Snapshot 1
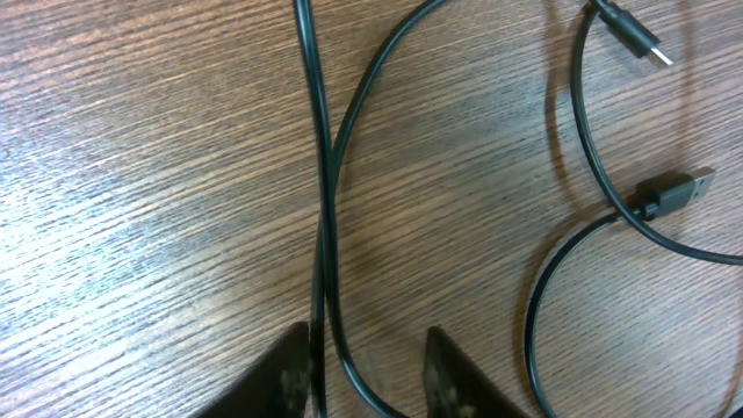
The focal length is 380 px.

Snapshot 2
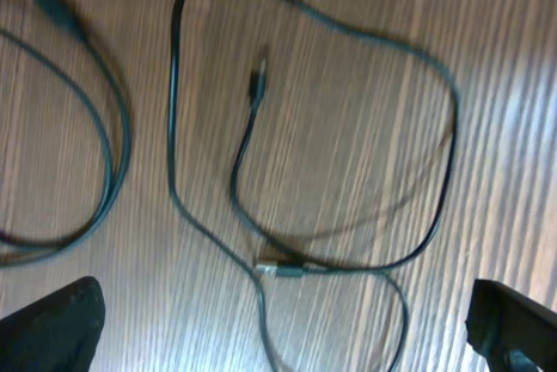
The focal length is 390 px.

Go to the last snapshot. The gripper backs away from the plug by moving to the right.
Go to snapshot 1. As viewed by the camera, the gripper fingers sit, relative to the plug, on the left.
